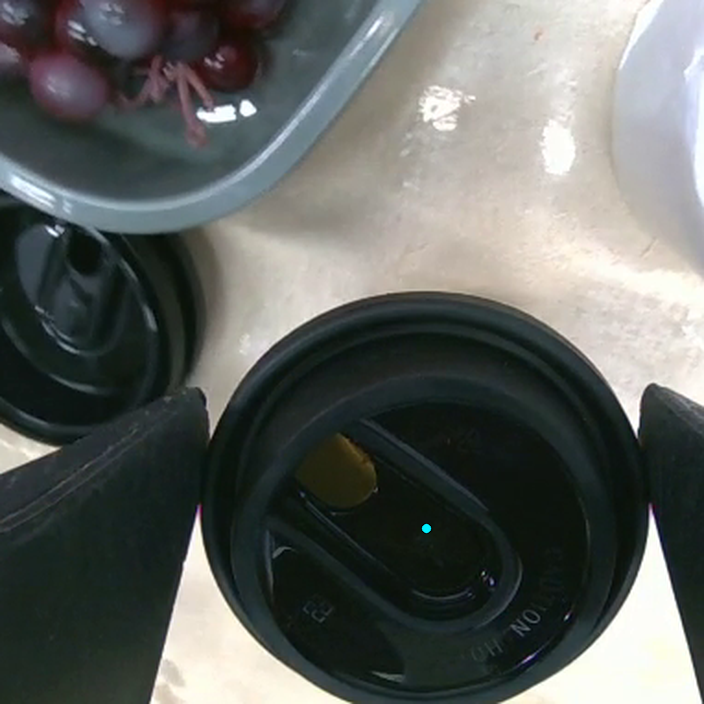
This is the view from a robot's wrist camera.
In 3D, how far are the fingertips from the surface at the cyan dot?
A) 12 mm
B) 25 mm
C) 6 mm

B) 25 mm

